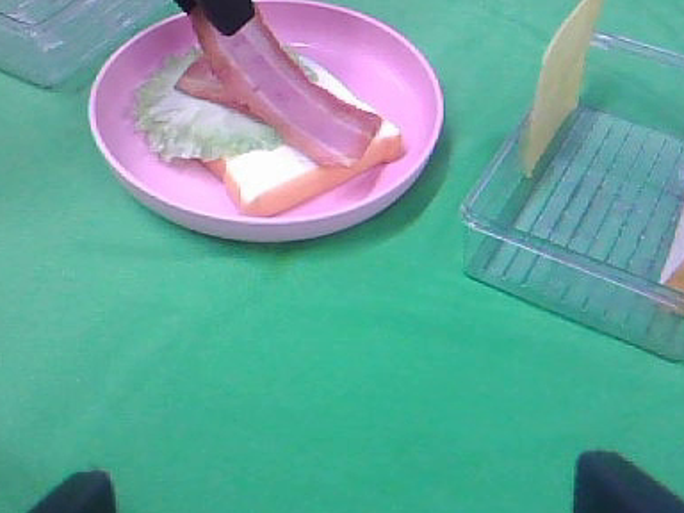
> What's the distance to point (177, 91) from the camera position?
Roughly 0.534 meters.
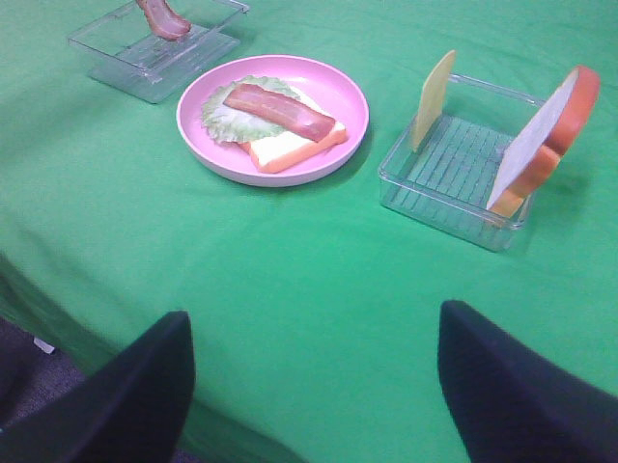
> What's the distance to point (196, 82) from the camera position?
Roughly 0.550 meters.
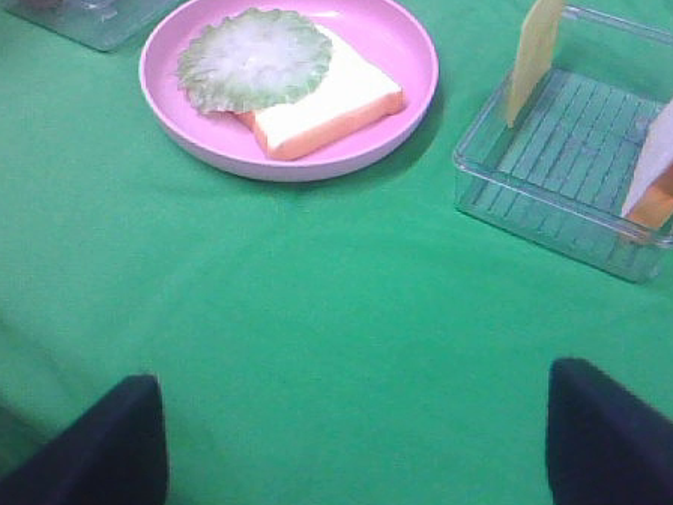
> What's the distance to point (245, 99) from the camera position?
Roughly 0.499 meters.
